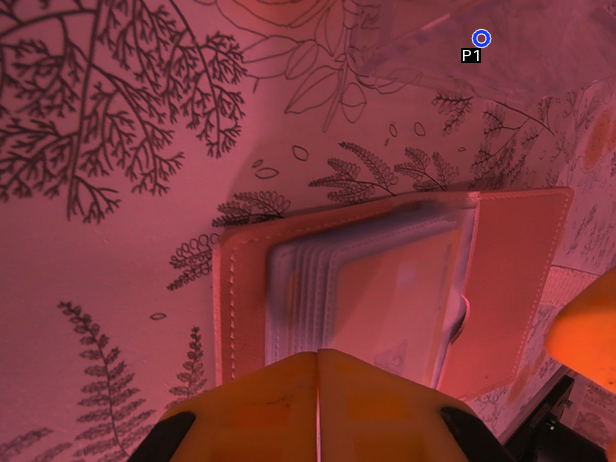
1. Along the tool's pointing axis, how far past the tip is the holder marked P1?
7.0 centimetres in the pointing direction.
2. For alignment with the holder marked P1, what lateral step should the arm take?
5.5 centimetres right.
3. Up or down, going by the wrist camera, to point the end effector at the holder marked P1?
Up, toward the holder marked P1.
